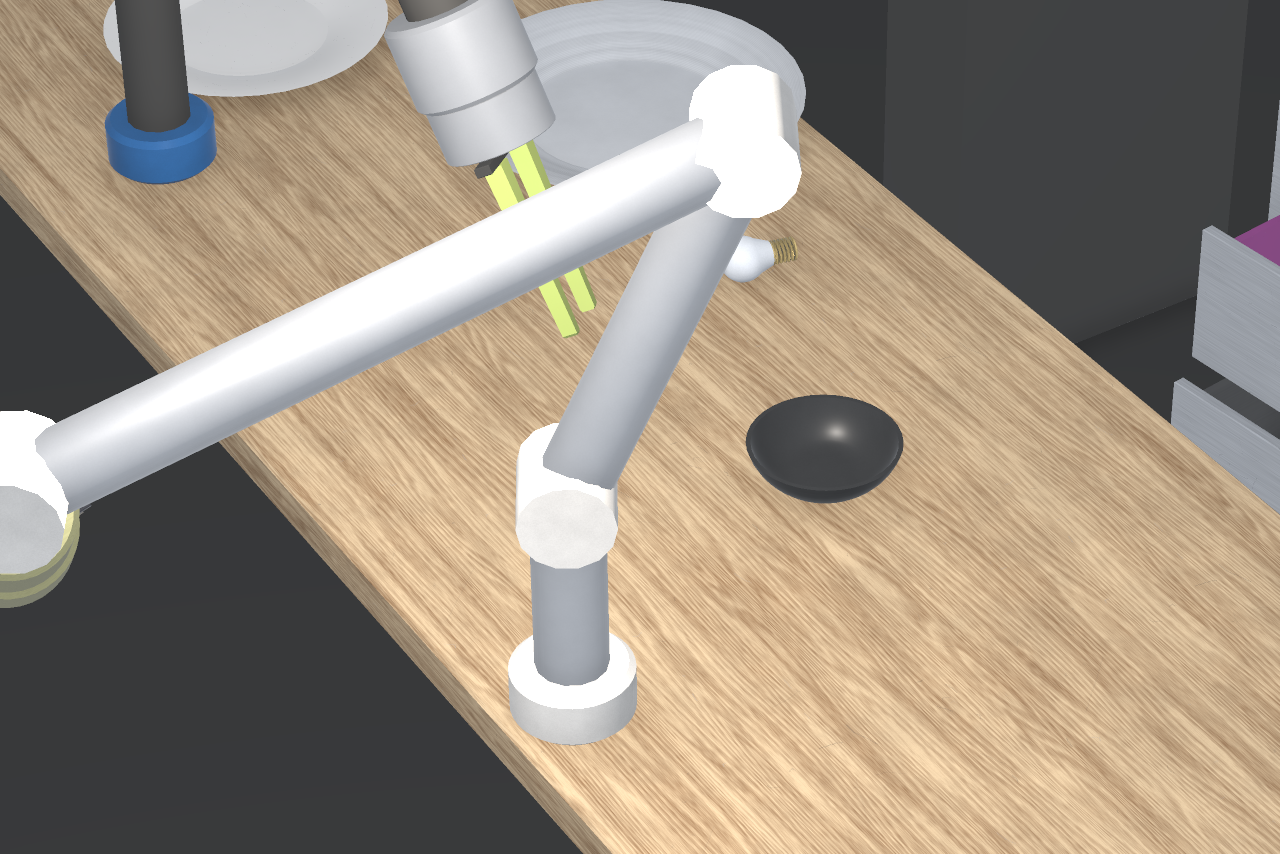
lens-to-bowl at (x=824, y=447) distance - 2.52 m
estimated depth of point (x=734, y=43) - 2.87 m
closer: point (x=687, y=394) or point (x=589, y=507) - Point (x=589, y=507)
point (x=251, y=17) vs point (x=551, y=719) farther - Point (x=251, y=17)
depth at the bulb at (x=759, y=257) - 2.65 m
